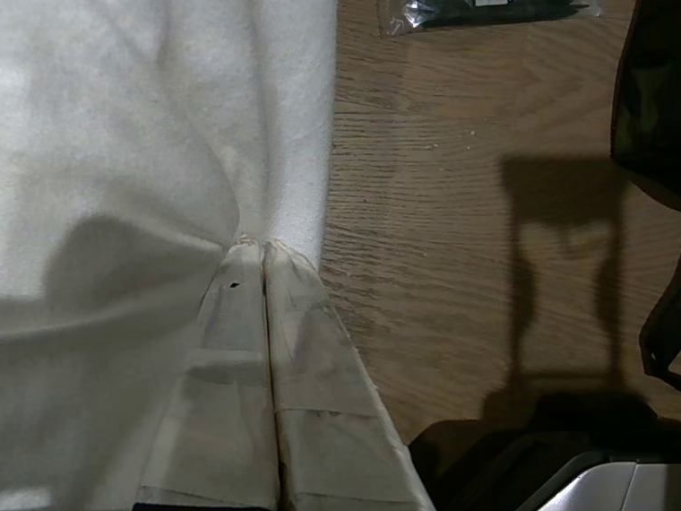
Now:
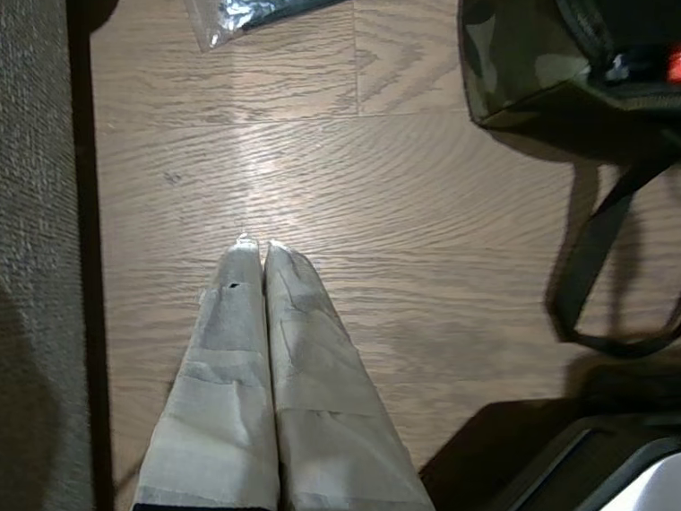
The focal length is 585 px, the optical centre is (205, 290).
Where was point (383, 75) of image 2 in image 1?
[541, 98]
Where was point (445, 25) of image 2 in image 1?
[607, 65]
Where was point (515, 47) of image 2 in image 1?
out of view
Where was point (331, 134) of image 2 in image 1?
[482, 139]
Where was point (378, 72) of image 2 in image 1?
[537, 93]
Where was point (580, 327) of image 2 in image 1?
[672, 366]
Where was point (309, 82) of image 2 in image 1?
[473, 87]
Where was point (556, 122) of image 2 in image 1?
out of view
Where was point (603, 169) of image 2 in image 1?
out of view
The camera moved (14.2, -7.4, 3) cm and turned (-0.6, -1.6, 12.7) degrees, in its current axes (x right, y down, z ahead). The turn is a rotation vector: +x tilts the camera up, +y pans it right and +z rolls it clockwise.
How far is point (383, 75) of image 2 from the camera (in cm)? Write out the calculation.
In image 1: (541, 98)
Lens distortion: small
With the camera's turn undone = (541, 98) rotated by (0.6, 1.6, -12.7) degrees = (512, 16)
Disparity in x = 512 − 383 = 129 px
Pixels from centre = 512 − 205 = 307 px
Depth = (focal length × move right − pixels from centre × move ahead) ÷ disparity = (585 × 14.2 − 307 × 3) ÷ 129 = (8307 − 921) ÷ 129 = 7386 ÷ 129 = 57.3 cm
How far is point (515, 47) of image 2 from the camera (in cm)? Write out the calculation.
In image 1: out of view, so can't triangulate
Depth ≈ 46.2 cm
